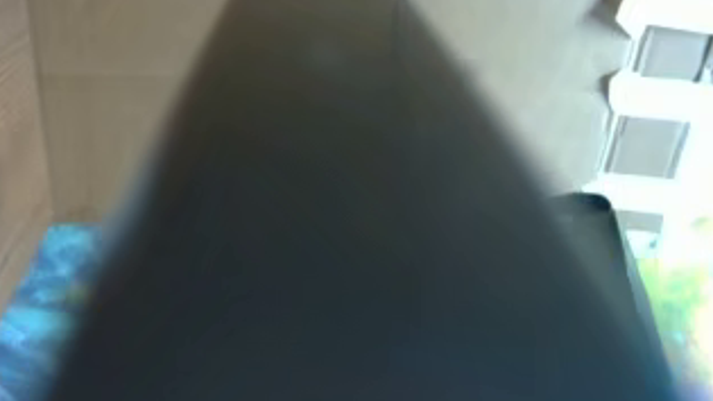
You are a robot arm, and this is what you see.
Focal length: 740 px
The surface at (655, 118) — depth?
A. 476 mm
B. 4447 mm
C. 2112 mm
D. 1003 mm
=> D
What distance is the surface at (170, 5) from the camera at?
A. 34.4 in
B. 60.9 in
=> A
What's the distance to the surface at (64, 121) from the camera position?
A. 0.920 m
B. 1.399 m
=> A
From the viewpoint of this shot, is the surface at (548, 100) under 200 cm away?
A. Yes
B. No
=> A
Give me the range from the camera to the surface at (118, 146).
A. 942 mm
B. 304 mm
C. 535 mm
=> A
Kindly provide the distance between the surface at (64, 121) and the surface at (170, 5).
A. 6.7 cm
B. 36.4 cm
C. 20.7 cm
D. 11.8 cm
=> C
